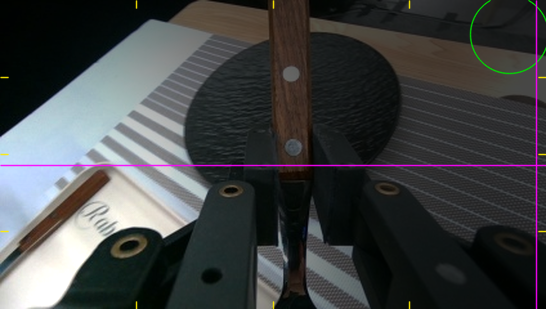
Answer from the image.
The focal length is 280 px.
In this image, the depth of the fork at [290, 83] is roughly nine centimetres.
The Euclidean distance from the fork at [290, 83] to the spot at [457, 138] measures twenty centimetres.
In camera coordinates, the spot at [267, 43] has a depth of thirty-three centimetres.
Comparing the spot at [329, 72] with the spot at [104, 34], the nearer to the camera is the spot at [329, 72].
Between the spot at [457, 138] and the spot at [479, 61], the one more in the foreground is the spot at [457, 138].
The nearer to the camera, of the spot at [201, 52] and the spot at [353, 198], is the spot at [353, 198].
